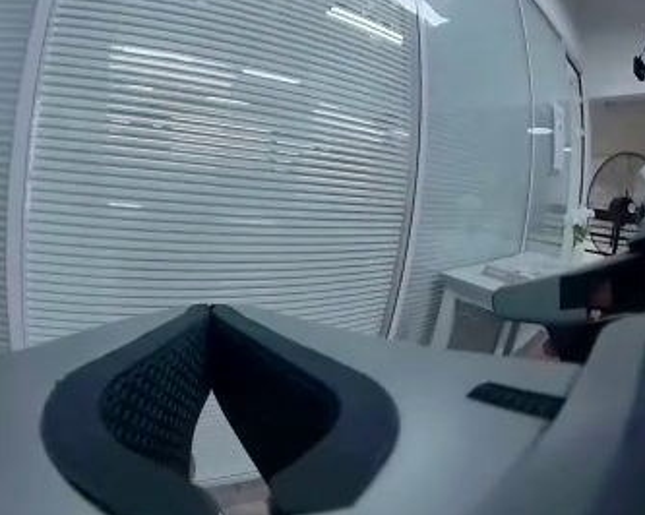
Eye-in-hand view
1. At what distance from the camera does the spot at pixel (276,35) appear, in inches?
20.3
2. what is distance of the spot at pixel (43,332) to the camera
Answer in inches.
16.4
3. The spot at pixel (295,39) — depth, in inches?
21.5
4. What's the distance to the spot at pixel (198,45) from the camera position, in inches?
16.8
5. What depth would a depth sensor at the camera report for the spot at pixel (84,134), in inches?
14.1
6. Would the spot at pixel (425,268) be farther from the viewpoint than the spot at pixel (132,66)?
yes
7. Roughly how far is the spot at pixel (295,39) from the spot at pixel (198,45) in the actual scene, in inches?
9.3
